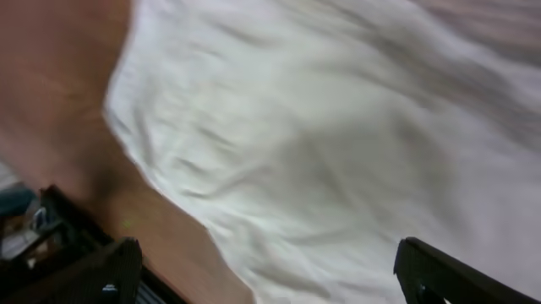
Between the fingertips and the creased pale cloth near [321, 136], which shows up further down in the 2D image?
The fingertips
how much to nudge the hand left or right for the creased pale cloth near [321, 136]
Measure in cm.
Right 4.1 cm
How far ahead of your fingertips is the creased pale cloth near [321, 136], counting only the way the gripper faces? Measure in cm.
Approximately 12.7 cm
